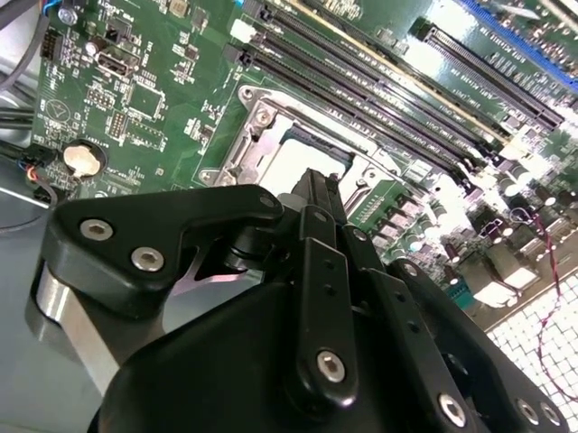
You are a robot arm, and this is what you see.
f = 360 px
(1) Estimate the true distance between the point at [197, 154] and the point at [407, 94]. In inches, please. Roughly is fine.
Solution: A straight line from the point at [197, 154] to the point at [407, 94] would be 5 in long.
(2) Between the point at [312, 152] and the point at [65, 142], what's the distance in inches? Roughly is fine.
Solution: The real-world distance between the point at [312, 152] and the point at [65, 142] is approximately 6 in.
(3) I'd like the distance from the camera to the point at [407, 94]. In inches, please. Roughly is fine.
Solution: From the viewpoint of this photo, the point at [407, 94] is 7 in away.
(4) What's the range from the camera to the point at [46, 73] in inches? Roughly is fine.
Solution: Seen from the camera, the point at [46, 73] lies at a depth of 7 in.
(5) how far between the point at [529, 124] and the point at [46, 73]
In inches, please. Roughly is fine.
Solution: The 3D distance between the point at [529, 124] and the point at [46, 73] comes to 10 in.
